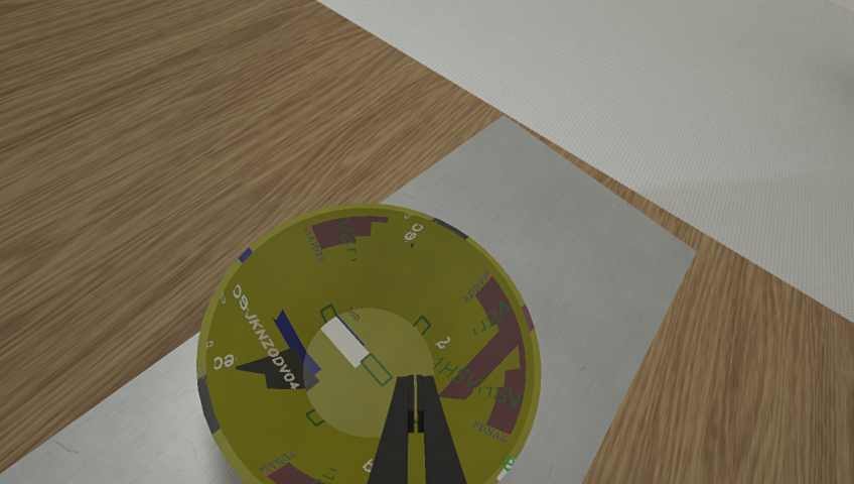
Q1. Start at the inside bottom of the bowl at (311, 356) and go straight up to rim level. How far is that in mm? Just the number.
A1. 47

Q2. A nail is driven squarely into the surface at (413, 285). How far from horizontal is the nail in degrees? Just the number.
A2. 42

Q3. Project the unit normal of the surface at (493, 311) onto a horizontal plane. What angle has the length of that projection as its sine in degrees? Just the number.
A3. 50

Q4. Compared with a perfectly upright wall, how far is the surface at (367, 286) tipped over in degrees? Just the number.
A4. 42

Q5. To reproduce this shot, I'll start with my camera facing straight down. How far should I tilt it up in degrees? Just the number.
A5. 38

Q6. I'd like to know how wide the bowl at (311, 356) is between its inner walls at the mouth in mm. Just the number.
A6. 156

